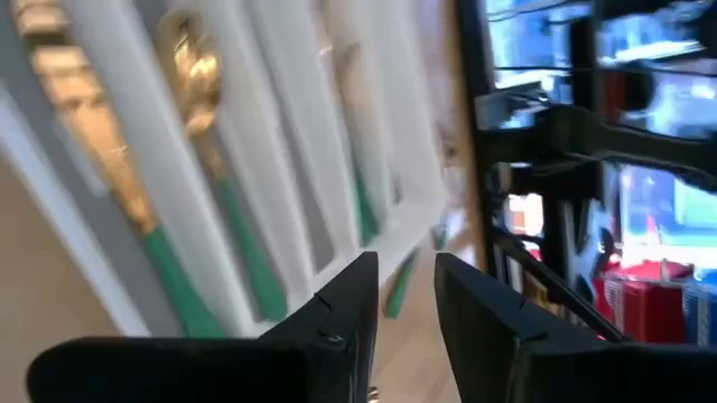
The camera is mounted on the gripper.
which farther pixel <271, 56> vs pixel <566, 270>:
pixel <566, 270>
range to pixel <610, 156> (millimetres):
492
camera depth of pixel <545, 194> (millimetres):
885
